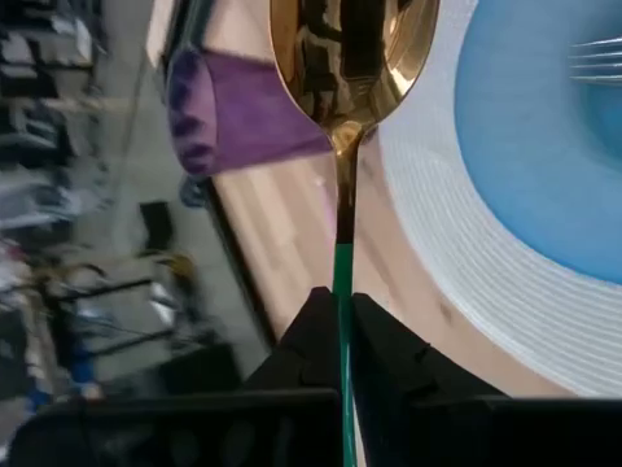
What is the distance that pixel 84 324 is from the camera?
361.8 cm

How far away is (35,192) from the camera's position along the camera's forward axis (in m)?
4.854

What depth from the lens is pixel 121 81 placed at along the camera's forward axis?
12.496ft

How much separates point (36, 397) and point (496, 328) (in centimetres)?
351.6

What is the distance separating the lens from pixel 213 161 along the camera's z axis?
0.914 ft

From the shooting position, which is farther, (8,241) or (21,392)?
(8,241)

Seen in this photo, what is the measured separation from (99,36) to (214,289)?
2.916m

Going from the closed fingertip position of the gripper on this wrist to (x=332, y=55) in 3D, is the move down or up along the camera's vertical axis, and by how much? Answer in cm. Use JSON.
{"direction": "up", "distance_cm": 6.3}

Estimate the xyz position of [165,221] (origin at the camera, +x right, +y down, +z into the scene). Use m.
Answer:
(-1.201, -0.101, 3.448)

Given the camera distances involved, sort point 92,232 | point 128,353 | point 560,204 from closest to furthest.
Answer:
point 560,204
point 128,353
point 92,232

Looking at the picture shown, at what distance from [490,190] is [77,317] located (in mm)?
3998

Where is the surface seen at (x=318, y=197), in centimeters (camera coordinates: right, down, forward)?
(0.7, -3.8, 44.5)

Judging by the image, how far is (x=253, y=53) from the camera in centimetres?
49.5

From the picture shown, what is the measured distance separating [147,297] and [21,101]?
2.444 metres

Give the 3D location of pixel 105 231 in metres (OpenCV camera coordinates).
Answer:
(-2.444, -0.023, 4.963)

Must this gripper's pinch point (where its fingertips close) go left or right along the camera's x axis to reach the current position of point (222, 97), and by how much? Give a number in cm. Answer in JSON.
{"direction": "left", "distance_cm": 6.5}

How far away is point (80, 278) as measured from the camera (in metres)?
3.500

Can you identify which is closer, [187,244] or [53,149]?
[187,244]

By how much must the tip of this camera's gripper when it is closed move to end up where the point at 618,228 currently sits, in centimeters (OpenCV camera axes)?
(13.7, -2.2, 8.9)

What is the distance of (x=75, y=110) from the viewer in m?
4.609

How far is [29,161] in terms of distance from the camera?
15.261 ft

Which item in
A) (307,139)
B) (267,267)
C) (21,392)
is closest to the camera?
(307,139)

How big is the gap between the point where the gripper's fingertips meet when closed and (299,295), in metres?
0.399

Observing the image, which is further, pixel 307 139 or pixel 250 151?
pixel 307 139

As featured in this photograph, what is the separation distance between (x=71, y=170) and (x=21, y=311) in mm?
2325

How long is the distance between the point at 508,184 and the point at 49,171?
562.5 cm

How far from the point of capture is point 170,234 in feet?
11.313
